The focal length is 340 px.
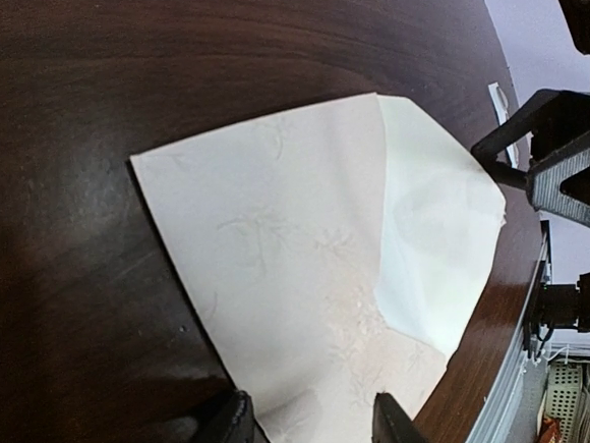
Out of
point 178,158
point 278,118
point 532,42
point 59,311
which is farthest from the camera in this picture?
point 532,42

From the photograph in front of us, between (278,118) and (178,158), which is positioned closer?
(178,158)

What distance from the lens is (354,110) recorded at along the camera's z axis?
0.468ft

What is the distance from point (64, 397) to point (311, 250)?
8.9cm

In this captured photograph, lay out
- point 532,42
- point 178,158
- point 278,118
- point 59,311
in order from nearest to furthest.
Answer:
point 59,311
point 178,158
point 278,118
point 532,42

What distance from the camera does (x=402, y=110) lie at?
0.167 metres

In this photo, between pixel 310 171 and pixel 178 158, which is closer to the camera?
pixel 178 158

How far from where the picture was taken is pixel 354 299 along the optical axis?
0.427ft

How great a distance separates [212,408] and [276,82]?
109 millimetres

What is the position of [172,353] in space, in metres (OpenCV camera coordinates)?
(-0.033, 0.035, 0.083)

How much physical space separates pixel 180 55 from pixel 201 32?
0.042ft

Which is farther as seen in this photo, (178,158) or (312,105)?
(312,105)

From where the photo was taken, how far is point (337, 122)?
0.134 metres

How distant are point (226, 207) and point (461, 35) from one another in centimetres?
33.2

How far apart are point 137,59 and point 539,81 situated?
0.646 meters

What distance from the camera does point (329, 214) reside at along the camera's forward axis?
0.125 metres

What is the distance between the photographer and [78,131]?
0.233 ft

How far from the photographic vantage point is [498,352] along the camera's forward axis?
0.921 ft

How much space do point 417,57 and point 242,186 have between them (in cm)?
17.0

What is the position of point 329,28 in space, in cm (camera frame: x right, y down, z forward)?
(1.5, -8.9, 14.0)

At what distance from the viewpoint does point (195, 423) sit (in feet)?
0.274

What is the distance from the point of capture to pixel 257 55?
4.38 inches

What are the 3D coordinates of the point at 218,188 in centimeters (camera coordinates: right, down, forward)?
(-2.2, -0.9, 9.6)
